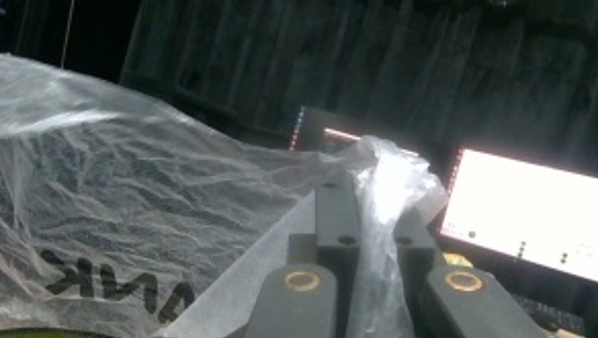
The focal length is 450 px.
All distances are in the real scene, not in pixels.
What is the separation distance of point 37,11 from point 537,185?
1.805 m

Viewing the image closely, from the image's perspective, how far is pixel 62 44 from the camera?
1657 millimetres

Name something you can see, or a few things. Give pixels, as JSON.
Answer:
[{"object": "twisted film", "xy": [379, 220]}]

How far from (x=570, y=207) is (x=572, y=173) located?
119mm

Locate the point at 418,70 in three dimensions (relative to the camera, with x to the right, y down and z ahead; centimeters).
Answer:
(55.2, -44.8, 204.7)

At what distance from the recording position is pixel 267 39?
88.85 inches

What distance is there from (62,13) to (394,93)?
53.39 inches

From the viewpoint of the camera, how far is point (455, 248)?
1584mm

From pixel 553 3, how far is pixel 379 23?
75.3 centimetres

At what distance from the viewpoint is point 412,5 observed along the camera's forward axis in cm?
208.3

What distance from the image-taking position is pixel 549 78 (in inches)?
75.03

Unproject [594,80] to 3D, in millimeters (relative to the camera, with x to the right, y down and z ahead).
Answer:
(1261, -375, 1852)

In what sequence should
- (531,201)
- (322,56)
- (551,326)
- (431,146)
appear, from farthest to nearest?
1. (322,56)
2. (431,146)
3. (531,201)
4. (551,326)

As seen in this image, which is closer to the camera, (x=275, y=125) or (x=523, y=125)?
(x=523, y=125)

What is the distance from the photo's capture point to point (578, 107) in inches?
73.20

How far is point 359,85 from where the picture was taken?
2107mm

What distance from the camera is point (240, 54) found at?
2288 millimetres

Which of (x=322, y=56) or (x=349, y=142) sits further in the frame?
(x=322, y=56)
